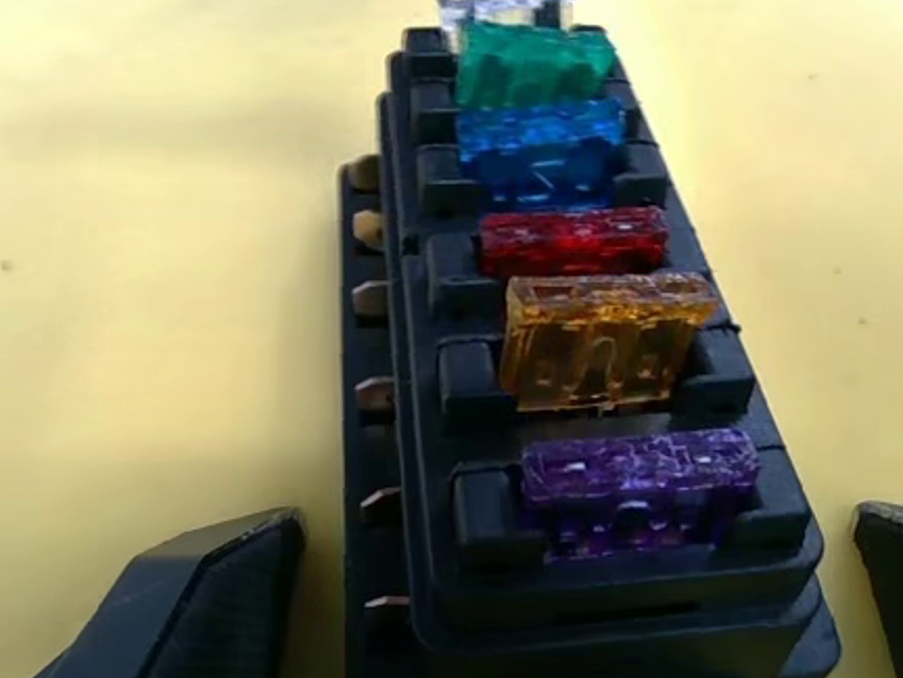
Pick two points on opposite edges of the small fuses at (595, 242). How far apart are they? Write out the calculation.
Actual size ≈ 2.3 cm
Opposite edges: (478, 247), (666, 239)
Size in the image = √((666 − 478)² + (247 − 239)²) = 188 px
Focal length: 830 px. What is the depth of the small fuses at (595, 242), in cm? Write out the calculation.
Distance = focal length × actual size / size in the image = 830 × 2.3 / 188 = 10.2 cm
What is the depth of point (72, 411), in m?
0.114
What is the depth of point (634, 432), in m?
0.088
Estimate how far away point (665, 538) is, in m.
0.077
